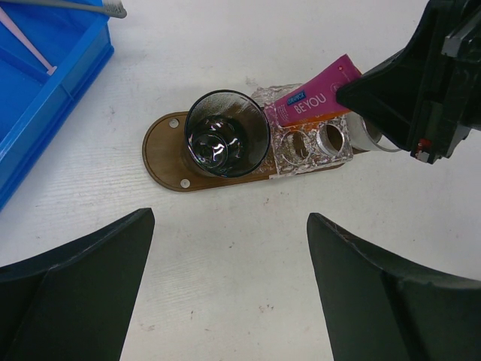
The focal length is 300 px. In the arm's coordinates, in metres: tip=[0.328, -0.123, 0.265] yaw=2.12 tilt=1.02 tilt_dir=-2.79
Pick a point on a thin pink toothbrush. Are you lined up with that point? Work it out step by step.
Thin pink toothbrush: pixel (26, 45)
Going straight down, the gripper lands at: (177, 215)
Offset right in the picture ≈ -0.179 m
Offset up in the picture ≈ 0.190 m
Picture right, in the arm's axes = (cos(yaw), sin(yaw)) = (cos(2.12), sin(2.12)) = (-0.522, 0.853)
Picture up, in the arm's axes = (-sin(yaw), cos(yaw)) = (-0.853, -0.522)
Move = offset right × picture right + offset up × picture up = -0.179 × (-0.522, 0.853) + 0.190 × (-0.853, -0.522) = (-0.069, -0.252) m
Target = tip + move = (0.328, -0.123) + (-0.069, -0.252) = (0.259, -0.375) m
Length of the move = √((-0.069)² + (-0.252)²) = 0.261 m
Lined up (within 0.02 m)? 0.261 ≥ 0.02, so no
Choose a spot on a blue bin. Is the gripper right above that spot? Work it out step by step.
Blue bin: pixel (45, 90)
Going straight down, the gripper lands at: (177, 215)
Offset right in the picture ≈ -0.136 m
Offset up in the picture ≈ 0.115 m
Picture right, in the arm's axes = (cos(yaw), sin(yaw)) = (cos(2.12), sin(2.12)) = (-0.522, 0.853)
Picture up, in the arm's axes = (-sin(yaw), cos(yaw)) = (-0.853, -0.522)
Move = offset right × picture right + offset up × picture up = -0.136 × (-0.522, 0.853) + 0.115 × (-0.853, -0.522) = (-0.027, -0.176) m
Target = tip + move = (0.328, -0.123) + (-0.027, -0.176) = (0.301, -0.299) m
Length of the move = √((-0.027)² + (-0.176)²) = 0.178 m
Lined up (within 0.02 m)? 0.178 ≥ 0.02, so no
